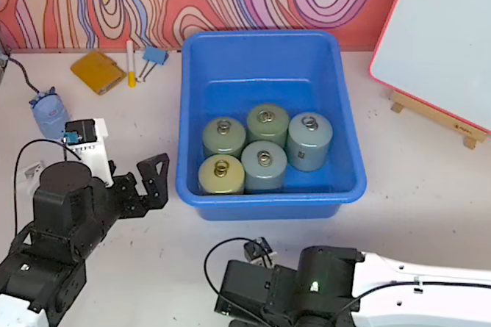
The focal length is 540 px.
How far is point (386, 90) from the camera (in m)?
1.10
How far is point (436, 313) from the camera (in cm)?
46.3
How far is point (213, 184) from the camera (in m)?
0.91
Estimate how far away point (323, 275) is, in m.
0.52
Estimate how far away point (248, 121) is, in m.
1.00
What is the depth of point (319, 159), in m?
1.00
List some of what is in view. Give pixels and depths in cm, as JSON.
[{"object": "blue-grey tea canister", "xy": [264, 163], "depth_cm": 92.7}, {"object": "small blue clip", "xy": [153, 55], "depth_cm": 121.4}, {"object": "wooden whiteboard stand", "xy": [400, 102], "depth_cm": 108.0}, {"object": "blue plastic basket", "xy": [223, 74], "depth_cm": 114.8}, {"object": "yellow sticky note pad", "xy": [100, 73], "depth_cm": 117.5}]
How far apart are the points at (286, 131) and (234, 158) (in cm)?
11.2
